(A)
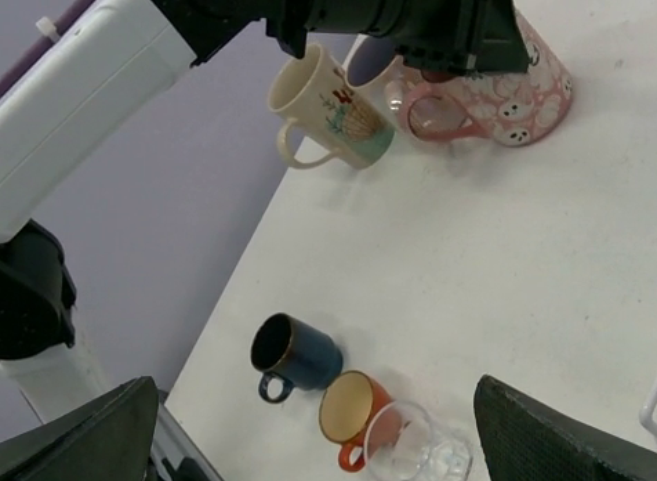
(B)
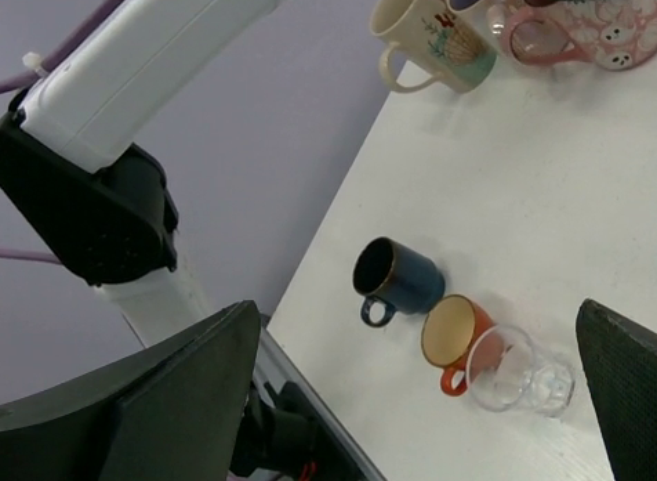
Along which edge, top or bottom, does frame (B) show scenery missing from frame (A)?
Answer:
bottom
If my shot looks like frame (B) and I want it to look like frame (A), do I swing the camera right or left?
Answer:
right
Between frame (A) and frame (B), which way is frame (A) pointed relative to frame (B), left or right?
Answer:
right
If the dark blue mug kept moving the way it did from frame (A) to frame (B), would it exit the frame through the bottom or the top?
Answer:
the top
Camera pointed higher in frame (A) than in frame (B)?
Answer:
yes
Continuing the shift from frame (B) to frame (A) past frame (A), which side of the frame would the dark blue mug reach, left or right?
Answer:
left
